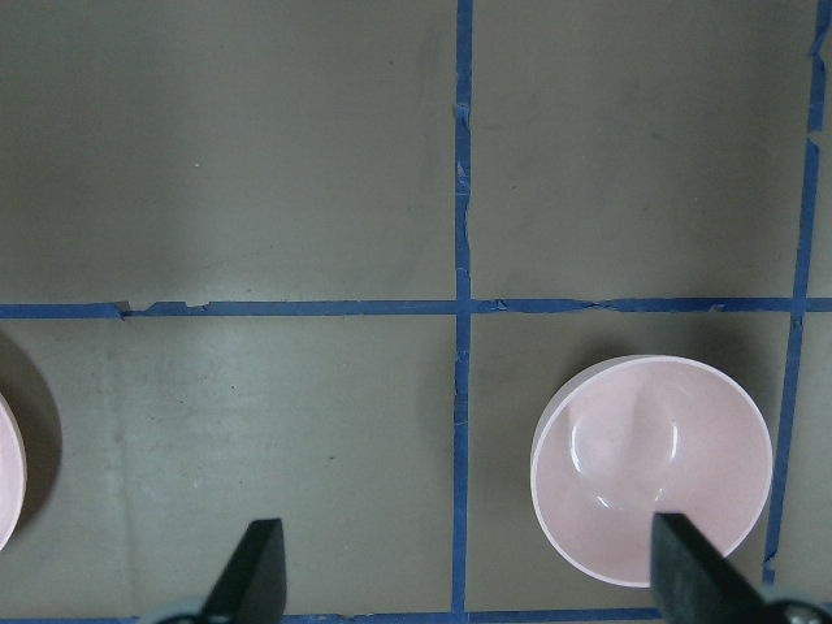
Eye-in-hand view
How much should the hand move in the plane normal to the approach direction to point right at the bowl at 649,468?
Right: 15.3 cm; down: 7.9 cm

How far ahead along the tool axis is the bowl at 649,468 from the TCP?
26.5 cm

